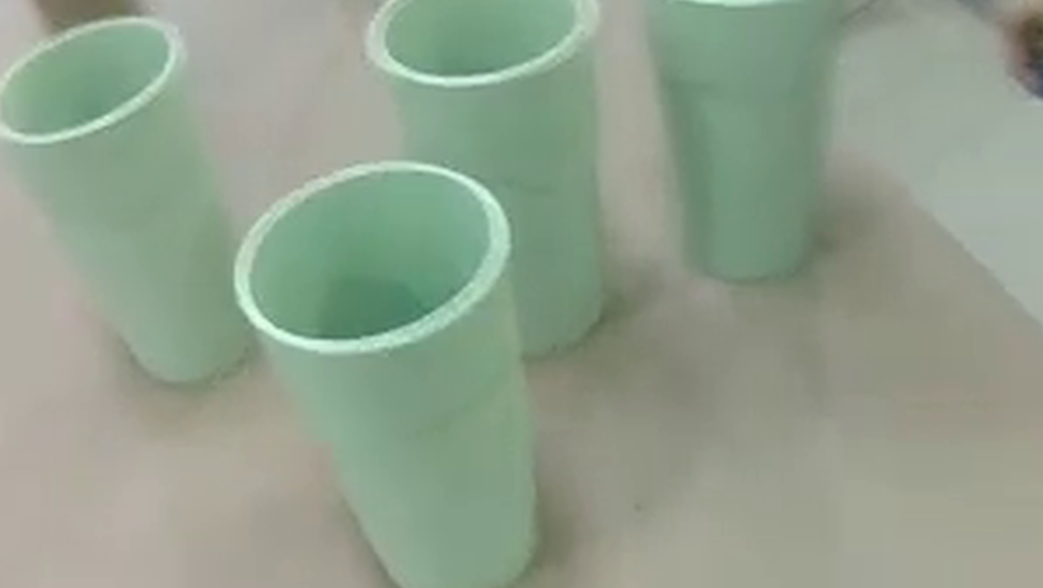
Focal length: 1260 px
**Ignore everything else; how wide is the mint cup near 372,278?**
7.3 centimeters

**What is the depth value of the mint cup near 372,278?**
45.5 centimeters

